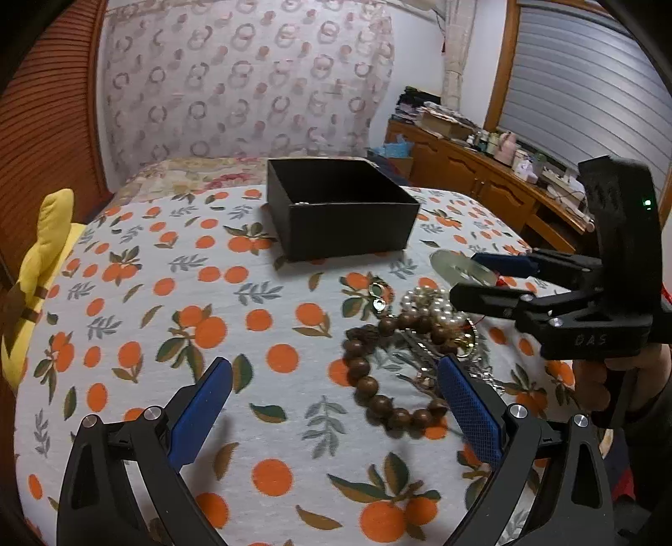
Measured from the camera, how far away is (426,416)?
0.13 metres

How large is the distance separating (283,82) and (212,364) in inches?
83.04

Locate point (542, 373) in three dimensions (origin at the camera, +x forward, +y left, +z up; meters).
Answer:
(0.171, -0.190, -0.081)

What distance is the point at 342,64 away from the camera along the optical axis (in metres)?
1.47

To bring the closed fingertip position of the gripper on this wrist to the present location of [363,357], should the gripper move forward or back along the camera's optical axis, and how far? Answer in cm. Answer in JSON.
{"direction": "forward", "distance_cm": 3.2}

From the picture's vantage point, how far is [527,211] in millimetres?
1047

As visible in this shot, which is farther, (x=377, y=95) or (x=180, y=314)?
(x=377, y=95)

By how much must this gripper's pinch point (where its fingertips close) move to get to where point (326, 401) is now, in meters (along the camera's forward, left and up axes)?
(0.012, 0.005, -0.034)

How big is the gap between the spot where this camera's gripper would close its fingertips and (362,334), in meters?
0.04

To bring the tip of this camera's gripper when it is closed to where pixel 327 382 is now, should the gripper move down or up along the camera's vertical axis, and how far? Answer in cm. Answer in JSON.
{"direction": "down", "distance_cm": 2.5}

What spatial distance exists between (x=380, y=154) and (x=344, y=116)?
0.47 meters

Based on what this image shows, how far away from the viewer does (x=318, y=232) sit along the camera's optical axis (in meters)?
0.21

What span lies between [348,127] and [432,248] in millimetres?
2051

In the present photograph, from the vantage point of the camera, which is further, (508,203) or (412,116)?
(412,116)

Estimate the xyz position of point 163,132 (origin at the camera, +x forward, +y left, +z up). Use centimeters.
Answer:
(136.1, 129.1, 115.3)

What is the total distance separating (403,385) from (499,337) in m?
0.11

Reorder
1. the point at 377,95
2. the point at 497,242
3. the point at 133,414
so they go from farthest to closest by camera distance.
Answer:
the point at 377,95 → the point at 497,242 → the point at 133,414

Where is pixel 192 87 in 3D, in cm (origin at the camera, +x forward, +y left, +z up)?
(122.6, 102.6, 143.2)

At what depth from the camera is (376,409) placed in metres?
0.13

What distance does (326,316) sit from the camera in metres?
0.19

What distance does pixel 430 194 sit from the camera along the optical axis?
422 mm

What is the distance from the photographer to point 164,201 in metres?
0.28

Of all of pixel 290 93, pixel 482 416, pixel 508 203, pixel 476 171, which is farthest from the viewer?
pixel 290 93

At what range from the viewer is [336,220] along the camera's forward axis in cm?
21.0

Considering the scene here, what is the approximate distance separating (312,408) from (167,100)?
7.044 feet

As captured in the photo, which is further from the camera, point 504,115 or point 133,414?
point 504,115

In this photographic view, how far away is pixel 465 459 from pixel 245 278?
0.690 ft
